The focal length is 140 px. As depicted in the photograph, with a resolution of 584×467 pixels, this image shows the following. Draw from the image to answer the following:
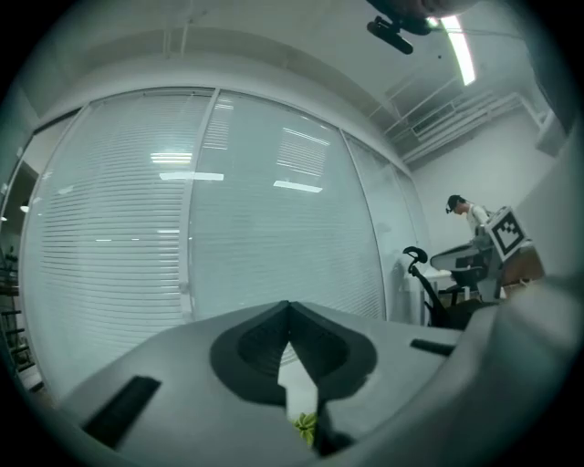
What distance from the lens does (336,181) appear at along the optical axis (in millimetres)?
849

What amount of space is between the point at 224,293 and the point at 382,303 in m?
0.997

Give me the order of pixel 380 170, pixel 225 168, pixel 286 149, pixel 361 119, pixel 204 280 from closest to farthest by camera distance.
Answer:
pixel 204 280 → pixel 225 168 → pixel 286 149 → pixel 380 170 → pixel 361 119

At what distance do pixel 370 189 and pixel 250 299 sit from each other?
46.81 inches

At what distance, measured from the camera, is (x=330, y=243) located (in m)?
0.695

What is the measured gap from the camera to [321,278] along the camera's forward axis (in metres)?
0.618

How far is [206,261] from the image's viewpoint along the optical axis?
42.4cm

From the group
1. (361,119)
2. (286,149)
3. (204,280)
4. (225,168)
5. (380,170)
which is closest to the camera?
(204,280)

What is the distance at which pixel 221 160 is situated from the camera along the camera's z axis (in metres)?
0.529

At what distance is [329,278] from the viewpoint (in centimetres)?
64.1

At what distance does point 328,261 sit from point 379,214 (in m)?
0.720

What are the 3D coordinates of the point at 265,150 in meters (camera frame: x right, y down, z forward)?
(-0.139, -0.437, 0.651)

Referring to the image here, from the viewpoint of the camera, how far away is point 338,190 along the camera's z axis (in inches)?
32.97

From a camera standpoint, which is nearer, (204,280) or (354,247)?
(204,280)

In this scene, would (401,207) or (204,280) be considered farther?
(401,207)

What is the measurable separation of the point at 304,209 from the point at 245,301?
479mm

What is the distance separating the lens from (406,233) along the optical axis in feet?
4.251

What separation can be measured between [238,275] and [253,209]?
26.7cm

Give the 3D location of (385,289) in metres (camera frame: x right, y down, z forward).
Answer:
(0.684, 0.417, 0.860)

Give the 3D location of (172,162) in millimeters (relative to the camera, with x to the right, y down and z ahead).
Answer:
(-501, -296, 431)

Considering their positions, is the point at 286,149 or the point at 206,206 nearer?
the point at 206,206

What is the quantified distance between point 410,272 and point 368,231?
627 mm

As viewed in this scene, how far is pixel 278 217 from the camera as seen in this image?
1.945 ft
